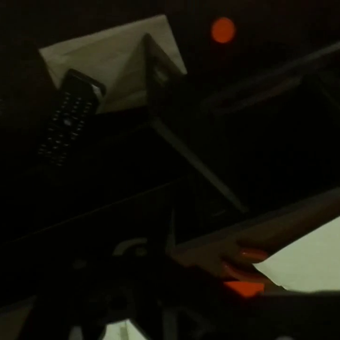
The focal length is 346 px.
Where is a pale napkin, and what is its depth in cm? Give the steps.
Position in the image: (108, 56)
Edges: (104, 30), (126, 108)
Apparent size = √((126 - 104)² + (108 - 30)²) = 81 px
True size ≈ 11.4 cm
Depth = focal length · true size / apparent size = 346 · 11.4 / 81 = 48.7 cm
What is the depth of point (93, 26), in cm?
45.1
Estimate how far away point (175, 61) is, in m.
0.497
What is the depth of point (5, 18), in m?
0.431
